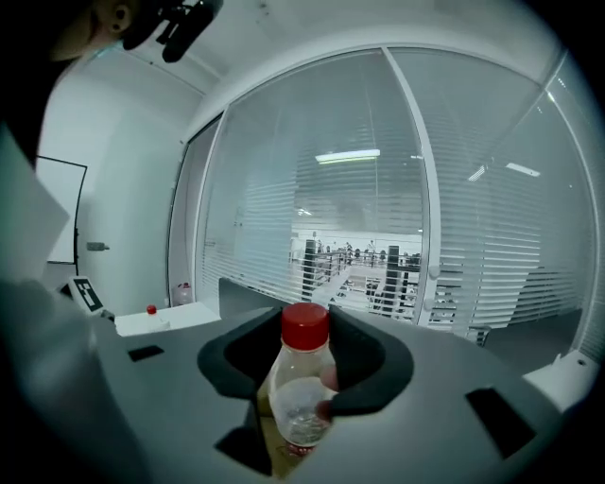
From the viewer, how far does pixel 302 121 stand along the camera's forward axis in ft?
1.86

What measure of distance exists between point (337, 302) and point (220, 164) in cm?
107.0

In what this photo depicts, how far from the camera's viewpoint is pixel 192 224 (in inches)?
70.16

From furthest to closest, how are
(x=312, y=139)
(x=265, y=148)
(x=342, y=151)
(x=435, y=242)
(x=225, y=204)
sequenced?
(x=225, y=204), (x=265, y=148), (x=312, y=139), (x=342, y=151), (x=435, y=242)

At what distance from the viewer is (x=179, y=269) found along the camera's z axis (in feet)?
5.18

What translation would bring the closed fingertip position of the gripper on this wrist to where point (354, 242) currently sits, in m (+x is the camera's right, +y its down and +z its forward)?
(0.176, -0.037, 0.354)

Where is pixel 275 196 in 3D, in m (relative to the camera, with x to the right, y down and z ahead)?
(-0.126, -0.187, 0.620)

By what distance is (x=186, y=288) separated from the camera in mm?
1585

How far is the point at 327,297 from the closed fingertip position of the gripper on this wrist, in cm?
43.1

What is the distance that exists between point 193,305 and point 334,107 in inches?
53.67

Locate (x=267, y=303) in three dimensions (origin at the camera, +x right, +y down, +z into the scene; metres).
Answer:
(-0.149, 0.270, 0.540)

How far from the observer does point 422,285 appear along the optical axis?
0.34 m

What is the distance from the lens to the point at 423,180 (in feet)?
1.14

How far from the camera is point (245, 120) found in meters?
0.77

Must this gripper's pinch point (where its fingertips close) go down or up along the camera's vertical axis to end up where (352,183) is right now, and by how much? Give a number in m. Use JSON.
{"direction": "up", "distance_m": 0.242}

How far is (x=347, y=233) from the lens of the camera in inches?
18.59

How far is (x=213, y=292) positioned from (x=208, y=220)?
1.563 ft

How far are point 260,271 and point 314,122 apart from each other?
2.420 ft

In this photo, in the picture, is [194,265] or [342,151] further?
[194,265]

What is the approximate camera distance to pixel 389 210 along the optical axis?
409 millimetres

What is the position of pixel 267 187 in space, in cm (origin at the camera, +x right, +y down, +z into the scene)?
(-16.8, -23.6, 64.0)

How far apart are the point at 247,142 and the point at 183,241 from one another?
69.08 inches

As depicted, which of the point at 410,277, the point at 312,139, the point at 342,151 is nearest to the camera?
the point at 410,277

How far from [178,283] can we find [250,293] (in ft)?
6.01

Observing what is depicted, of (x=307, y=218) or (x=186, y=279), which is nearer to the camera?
(x=307, y=218)

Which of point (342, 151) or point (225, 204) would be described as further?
point (225, 204)

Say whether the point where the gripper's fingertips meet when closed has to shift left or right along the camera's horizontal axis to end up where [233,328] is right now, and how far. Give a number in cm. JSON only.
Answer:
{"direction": "left", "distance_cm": 3.0}
